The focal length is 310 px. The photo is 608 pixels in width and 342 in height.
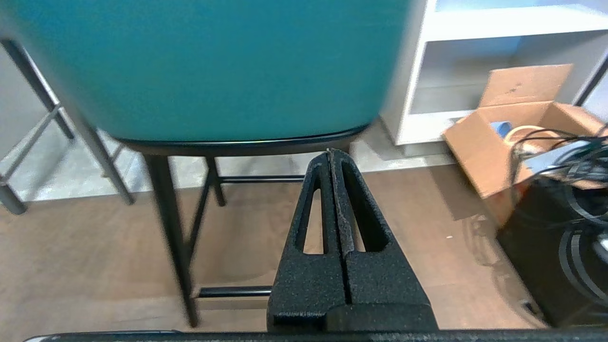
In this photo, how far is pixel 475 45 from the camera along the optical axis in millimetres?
1162

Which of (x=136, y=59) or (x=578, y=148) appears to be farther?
(x=578, y=148)

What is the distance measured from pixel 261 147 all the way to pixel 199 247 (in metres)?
0.638

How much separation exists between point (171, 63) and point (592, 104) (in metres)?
1.221

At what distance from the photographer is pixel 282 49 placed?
0.245m

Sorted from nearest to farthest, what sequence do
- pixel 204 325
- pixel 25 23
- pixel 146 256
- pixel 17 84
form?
pixel 25 23 < pixel 204 325 < pixel 146 256 < pixel 17 84

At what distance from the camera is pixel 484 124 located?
89.2 centimetres

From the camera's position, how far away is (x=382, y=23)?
25.3 cm

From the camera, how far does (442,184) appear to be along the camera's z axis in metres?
1.016

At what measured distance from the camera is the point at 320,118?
313 millimetres

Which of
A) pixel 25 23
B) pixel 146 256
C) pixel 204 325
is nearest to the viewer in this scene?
pixel 25 23

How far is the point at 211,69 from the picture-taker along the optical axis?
25.6 centimetres

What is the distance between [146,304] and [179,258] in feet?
1.011

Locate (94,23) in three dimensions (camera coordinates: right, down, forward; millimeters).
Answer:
(-157, -111, 225)

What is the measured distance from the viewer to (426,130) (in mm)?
1035

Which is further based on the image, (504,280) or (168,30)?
(504,280)

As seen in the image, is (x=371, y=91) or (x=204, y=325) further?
(x=204, y=325)

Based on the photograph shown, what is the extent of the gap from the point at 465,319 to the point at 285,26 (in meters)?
0.772

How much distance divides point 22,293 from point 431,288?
1.050m

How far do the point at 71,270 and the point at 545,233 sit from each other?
1.203 metres

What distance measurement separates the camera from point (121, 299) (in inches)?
30.33

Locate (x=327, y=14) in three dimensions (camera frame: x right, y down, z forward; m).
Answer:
(0.016, -0.117, 0.227)

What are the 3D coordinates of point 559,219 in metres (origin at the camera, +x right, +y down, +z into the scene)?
(0.544, 0.101, 0.646)
